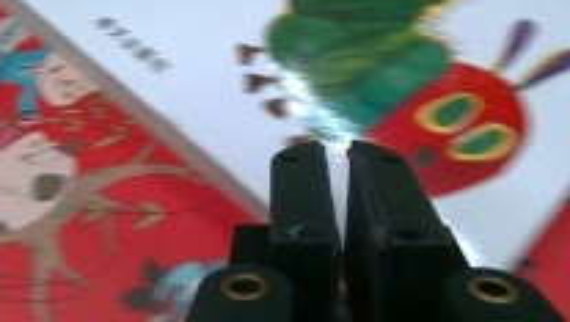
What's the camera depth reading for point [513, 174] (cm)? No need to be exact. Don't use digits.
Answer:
Twelve centimetres.
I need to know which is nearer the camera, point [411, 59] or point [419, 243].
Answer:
Point [419, 243].
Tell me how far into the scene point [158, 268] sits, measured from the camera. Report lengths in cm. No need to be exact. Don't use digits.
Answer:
Twelve centimetres.
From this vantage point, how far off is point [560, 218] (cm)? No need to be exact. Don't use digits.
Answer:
Thirteen centimetres.
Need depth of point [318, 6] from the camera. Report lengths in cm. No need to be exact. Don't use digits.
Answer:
Fifteen centimetres.
